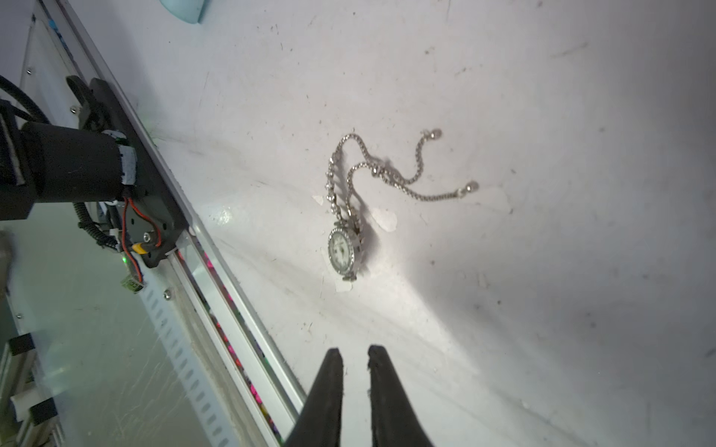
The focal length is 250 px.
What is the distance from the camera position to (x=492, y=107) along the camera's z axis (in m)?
0.12

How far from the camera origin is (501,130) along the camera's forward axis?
116 millimetres

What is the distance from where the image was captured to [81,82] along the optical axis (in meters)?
0.26

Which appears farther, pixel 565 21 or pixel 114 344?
pixel 114 344

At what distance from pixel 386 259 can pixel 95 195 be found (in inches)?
10.53

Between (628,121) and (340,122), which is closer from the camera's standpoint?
(628,121)

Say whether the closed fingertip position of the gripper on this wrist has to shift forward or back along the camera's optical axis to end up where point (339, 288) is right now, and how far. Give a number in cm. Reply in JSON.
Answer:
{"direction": "forward", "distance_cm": 6.5}

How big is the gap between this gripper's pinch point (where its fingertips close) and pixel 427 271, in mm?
61

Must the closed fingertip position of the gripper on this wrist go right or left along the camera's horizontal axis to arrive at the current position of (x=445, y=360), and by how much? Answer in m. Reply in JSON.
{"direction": "right", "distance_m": 0.048}

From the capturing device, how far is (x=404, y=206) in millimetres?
138

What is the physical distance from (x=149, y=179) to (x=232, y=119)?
0.369ft

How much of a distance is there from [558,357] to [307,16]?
0.22 meters

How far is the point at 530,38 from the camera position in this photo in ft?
0.36

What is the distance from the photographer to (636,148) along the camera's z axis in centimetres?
9.7

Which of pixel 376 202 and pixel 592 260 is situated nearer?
pixel 592 260

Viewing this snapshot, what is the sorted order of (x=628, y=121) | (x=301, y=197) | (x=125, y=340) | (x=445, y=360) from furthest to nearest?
(x=125, y=340), (x=301, y=197), (x=445, y=360), (x=628, y=121)

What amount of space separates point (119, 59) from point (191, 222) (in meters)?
0.19

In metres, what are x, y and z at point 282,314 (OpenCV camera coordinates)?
(-0.052, 0.066, 0.183)

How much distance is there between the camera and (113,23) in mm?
258

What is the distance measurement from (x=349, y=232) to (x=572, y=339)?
0.368 feet

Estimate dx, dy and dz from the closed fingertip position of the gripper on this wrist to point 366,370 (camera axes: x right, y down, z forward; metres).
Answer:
(0.007, 0.038, 0.061)

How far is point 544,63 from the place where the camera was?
0.11 metres

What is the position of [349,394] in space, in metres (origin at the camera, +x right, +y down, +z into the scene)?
(-0.003, 0.107, 0.162)

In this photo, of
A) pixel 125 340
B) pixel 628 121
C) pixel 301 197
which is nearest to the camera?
pixel 628 121

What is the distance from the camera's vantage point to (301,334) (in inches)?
6.96

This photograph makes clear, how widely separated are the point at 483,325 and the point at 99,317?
44.1 centimetres

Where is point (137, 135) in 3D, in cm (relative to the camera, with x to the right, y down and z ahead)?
(-21.8, -7.8, 25.2)
